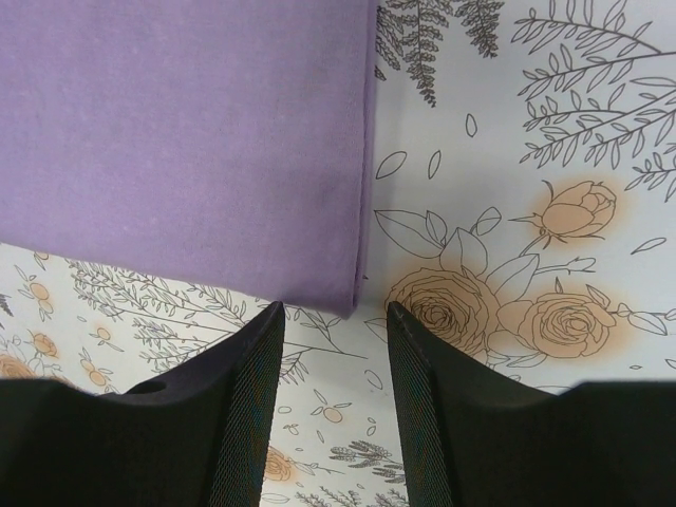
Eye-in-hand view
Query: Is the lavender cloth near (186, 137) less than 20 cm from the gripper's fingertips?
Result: yep
